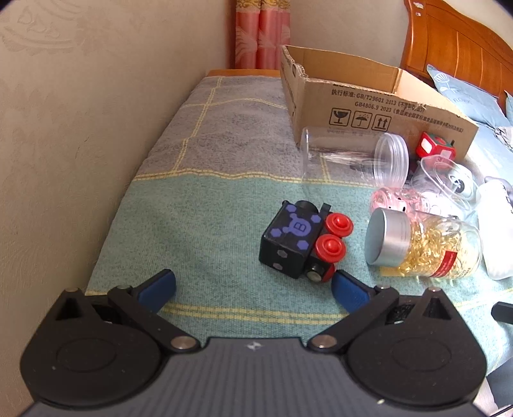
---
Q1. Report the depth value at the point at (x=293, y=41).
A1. 1.091 m

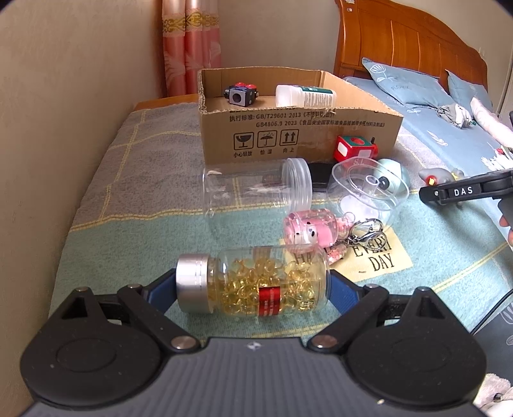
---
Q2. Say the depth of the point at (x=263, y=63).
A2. 1.227 m

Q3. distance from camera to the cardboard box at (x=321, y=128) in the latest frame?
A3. 0.238 m

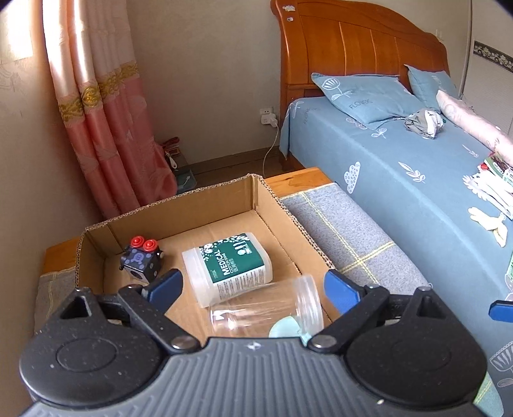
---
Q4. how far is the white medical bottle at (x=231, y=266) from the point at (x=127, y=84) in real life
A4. 0.819 m

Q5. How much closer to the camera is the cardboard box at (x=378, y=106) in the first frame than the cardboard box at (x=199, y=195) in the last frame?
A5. 0.114 m

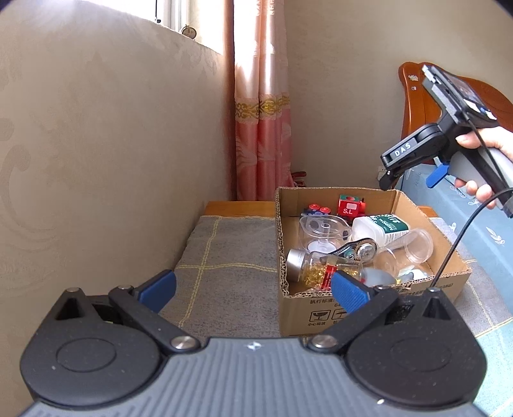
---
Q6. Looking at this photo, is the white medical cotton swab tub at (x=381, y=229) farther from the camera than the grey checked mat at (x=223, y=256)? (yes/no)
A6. no

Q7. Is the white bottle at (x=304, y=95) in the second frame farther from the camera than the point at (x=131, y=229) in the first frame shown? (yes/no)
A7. yes

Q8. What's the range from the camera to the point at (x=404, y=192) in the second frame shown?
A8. 0.204 m

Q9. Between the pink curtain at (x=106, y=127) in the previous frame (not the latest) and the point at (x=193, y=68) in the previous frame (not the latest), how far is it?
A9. 0.749 m

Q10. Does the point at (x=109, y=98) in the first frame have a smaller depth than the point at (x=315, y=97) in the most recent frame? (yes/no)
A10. yes

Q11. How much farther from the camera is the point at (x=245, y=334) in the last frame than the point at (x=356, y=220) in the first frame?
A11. 0.067 m

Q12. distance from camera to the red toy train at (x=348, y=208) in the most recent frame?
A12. 0.398 m

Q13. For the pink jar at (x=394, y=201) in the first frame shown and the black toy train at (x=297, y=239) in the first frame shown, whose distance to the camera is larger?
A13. the pink jar

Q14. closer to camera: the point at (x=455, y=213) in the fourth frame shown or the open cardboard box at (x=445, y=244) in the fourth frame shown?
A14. the open cardboard box at (x=445, y=244) in the fourth frame shown

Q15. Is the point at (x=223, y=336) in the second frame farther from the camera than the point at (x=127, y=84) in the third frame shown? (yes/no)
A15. no

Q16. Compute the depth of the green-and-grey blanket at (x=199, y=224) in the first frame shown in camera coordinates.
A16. 0.179 m

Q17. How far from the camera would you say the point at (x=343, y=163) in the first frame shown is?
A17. 0.233 m

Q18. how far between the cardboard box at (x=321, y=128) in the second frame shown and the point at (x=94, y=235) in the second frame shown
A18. 0.260 m

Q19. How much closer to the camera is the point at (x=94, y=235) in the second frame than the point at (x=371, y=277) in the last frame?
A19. 0.057 m

